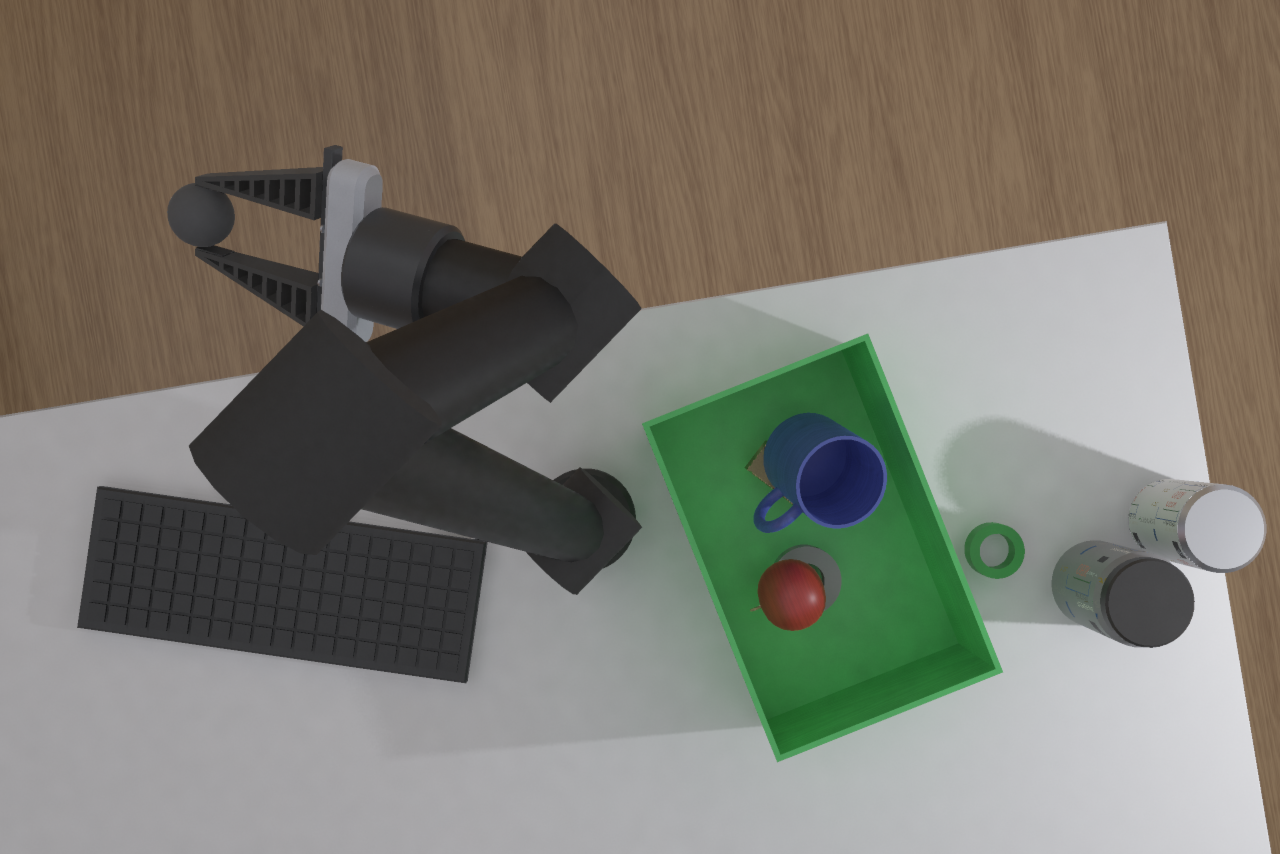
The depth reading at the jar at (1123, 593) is 986 mm.
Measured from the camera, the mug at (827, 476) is 1076 mm away.
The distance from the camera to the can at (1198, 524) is 1004 mm.
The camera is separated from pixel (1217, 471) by 2003 mm.
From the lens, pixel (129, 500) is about 1100 mm away.
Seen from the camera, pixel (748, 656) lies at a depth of 1111 mm.
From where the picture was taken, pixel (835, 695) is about 1101 mm away.
